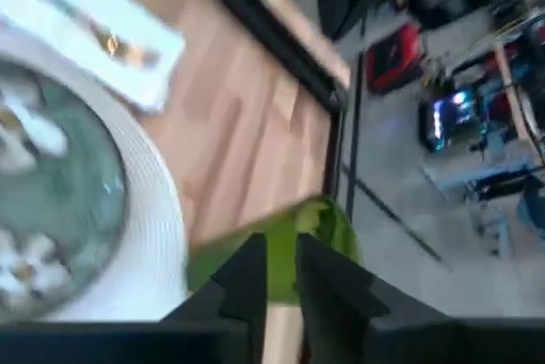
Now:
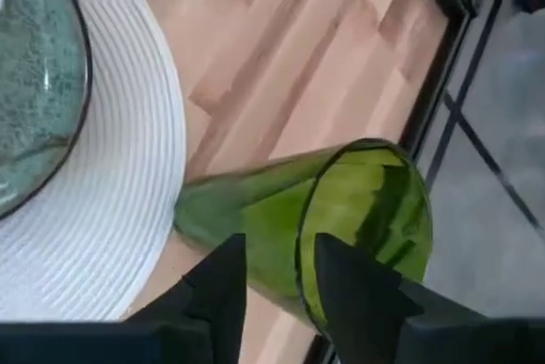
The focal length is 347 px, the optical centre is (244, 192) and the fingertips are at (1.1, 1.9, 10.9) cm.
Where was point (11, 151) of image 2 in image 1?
[81, 243]
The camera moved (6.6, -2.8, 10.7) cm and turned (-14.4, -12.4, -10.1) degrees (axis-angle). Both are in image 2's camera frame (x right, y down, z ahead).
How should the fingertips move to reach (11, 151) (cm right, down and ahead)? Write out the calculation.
Match in image 1: (81, 243)
Lens distortion: small
With the camera's turn undone = (81, 243) rotated by (14.4, 12.4, 10.1) degrees = (167, 134)
Parallax in x = 167 - 11 = 156 px
Pixels from centre = 167 - 244 = -77 px
Depth = (focal length · move right - pixels from centre · move ahead) / parallax = (347 · 6.6 - (-77) · 10.7) / 156 = (2290.2 - (-823.9)) / 156 = 3114.1 / 156 = 20.0 cm
Right of the camera = (x - centre x) · depth / focal length = (11 - 244) · 20.0 / 347 = -13.4 cm
Down from the camera = (y - centre y) · depth / focal length = (151 - 192) · 20.0 / 347 = -2.4 cm
From the fingertips = (right, down, depth) - fingertips = (-13.4, -2.4, 20.0) - (1.1, 1.9, 10.9) = (-14.5, -4.3, 9.1) cm
Between the fingers? no
